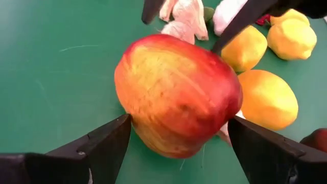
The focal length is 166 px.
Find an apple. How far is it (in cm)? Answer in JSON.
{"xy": [173, 92], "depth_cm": 8.6}
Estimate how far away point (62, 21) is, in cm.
18.2
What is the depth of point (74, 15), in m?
0.19
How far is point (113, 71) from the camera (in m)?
0.16
